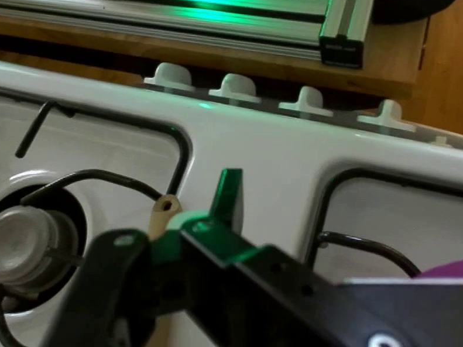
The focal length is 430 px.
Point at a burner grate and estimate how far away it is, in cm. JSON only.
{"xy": [366, 246], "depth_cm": 25.0}
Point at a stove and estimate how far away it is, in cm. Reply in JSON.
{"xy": [260, 171], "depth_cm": 31.0}
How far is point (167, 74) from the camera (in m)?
0.408
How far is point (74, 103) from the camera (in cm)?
36.7
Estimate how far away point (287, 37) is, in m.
0.384
